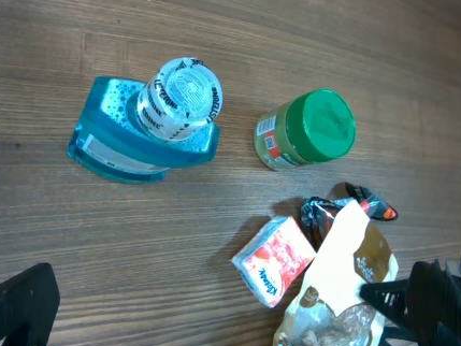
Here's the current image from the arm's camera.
Input: At a constant speed, which of the blue bottle at pixel 145,132 or the green-lidded jar would the camera reach sooner if heading straight for it?
Output: the blue bottle
Input: On a slide of this picture viewed from its printed side, which way from the blue bottle at pixel 145,132 is the green-lidded jar, right or left?
Output: right
Input: Sorting items by how far they are from the camera, closest first, does the blue bottle at pixel 145,132 come after the green-lidded jar?
Output: no
Input: Which side edge of the image is the blue bottle at pixel 145,132 close to, left or right?
Output: left
